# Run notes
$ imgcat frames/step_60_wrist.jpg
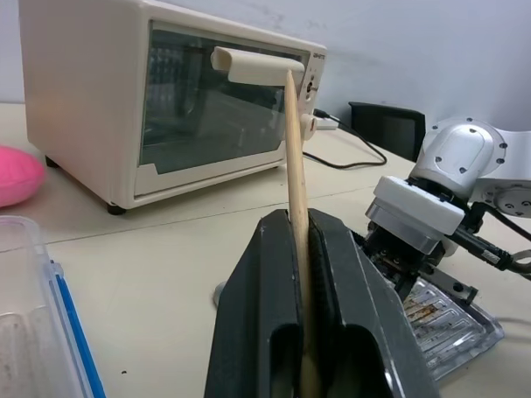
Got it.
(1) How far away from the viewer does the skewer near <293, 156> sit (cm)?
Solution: 10.7 cm
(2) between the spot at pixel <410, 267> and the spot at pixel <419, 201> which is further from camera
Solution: The spot at pixel <410, 267>
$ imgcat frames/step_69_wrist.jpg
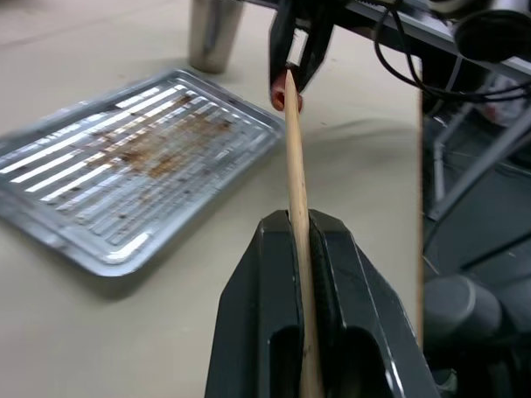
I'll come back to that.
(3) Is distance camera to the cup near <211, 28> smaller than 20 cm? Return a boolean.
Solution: False
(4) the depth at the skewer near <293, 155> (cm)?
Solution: 10.6 cm
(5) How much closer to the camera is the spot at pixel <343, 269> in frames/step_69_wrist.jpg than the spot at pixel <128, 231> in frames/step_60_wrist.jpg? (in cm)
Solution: 28.0 cm
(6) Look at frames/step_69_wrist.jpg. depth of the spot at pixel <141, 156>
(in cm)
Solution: 25.9 cm
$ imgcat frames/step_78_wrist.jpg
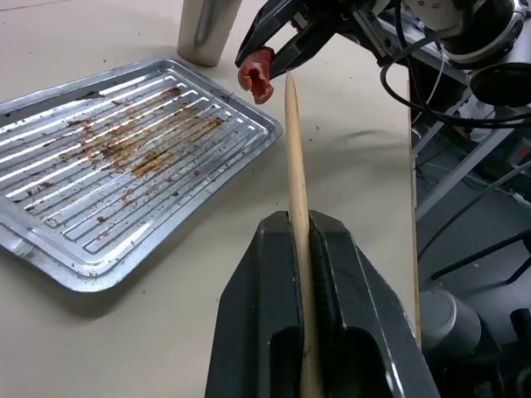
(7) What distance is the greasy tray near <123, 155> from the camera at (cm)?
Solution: 23.5 cm
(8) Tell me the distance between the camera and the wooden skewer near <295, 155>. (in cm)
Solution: 11.0 cm
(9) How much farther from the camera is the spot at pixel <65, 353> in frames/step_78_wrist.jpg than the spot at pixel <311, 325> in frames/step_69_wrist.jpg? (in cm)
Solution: 7.9 cm
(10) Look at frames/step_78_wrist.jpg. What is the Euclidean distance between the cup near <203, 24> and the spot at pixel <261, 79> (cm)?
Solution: 21.1 cm
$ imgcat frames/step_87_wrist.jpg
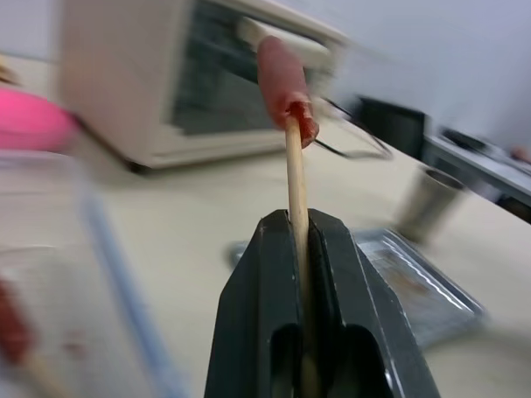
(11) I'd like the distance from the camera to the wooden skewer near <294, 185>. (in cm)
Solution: 9.4 cm
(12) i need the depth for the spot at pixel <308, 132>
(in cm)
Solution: 11.8 cm
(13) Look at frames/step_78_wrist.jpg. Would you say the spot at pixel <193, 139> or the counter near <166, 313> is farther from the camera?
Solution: The spot at pixel <193, 139>
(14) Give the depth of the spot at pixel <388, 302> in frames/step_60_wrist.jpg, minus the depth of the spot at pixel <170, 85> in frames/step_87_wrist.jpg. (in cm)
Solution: -24.9 cm
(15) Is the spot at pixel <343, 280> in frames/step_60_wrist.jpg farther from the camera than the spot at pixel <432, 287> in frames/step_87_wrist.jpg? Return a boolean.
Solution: False
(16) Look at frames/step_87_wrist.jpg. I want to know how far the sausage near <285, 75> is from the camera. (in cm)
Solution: 13.4 cm
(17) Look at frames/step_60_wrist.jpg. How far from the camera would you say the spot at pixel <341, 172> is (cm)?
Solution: 62.8 cm
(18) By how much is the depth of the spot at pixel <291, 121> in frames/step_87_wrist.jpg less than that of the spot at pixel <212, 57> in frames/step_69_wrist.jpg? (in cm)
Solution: 26.4 cm
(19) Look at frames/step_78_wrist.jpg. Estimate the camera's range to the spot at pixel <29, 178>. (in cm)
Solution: 19.7 cm
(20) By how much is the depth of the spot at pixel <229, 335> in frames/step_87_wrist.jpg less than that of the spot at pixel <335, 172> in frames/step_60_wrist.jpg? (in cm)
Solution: 56.0 cm
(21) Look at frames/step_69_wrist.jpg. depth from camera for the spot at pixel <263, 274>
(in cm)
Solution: 6.5 cm
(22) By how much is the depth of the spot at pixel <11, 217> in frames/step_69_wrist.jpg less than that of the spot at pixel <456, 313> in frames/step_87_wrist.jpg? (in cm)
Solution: 13.2 cm
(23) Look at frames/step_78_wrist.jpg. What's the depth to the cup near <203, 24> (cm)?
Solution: 34.4 cm
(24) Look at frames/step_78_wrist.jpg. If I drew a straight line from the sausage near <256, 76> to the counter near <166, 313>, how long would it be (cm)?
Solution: 13.0 cm
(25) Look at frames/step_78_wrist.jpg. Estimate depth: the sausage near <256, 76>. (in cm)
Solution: 17.8 cm
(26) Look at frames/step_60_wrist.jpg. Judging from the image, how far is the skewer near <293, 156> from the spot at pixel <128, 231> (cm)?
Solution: 28.5 cm
